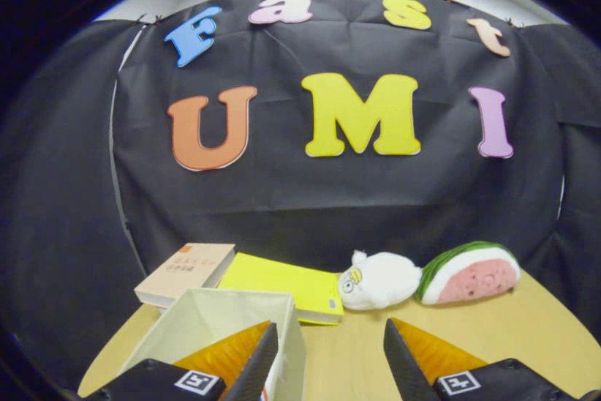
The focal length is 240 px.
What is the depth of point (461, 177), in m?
0.676
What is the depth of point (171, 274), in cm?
44.0
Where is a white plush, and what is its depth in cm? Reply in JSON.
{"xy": [380, 279], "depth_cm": 46.8}
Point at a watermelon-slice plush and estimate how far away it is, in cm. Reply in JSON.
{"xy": [474, 271], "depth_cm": 44.7}
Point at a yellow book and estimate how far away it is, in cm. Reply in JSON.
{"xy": [259, 274], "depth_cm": 49.6}
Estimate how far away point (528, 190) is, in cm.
68.8
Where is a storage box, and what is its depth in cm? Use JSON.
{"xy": [208, 315], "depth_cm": 34.1}
